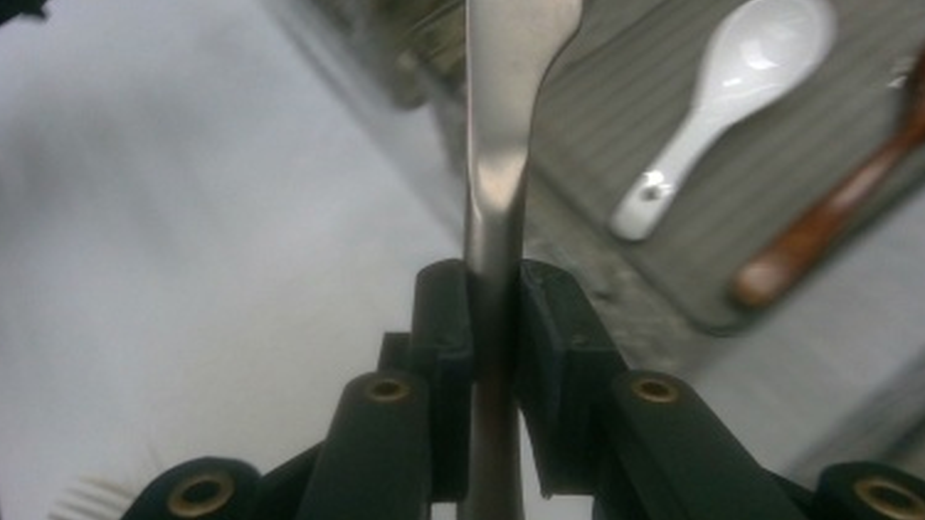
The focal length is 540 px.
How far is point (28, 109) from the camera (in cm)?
34.6
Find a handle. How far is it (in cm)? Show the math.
Location: (637, 213)
Edge pixels: (622, 235), (707, 121)
Size in the image = √((707 - 622)² + (235 - 121)²) = 142 px
Real size ≈ 6.2 cm
Distance from the camera = focal length × real size / size in the image = 540 × 6.2 / 142 = 23.6 cm
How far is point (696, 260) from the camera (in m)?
0.220
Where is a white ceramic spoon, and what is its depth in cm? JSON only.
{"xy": [773, 38], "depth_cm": 23.3}
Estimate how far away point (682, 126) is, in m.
0.247
